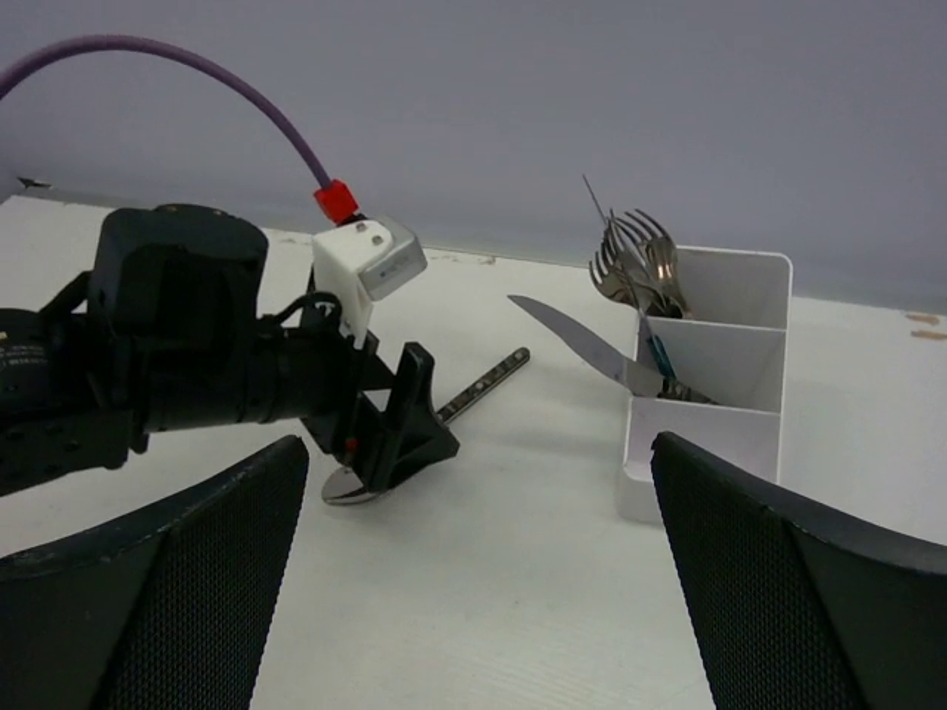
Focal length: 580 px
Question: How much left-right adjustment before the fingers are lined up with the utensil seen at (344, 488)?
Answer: Left 10.6 centimetres

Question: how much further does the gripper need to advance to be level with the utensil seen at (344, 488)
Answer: 12.8 centimetres

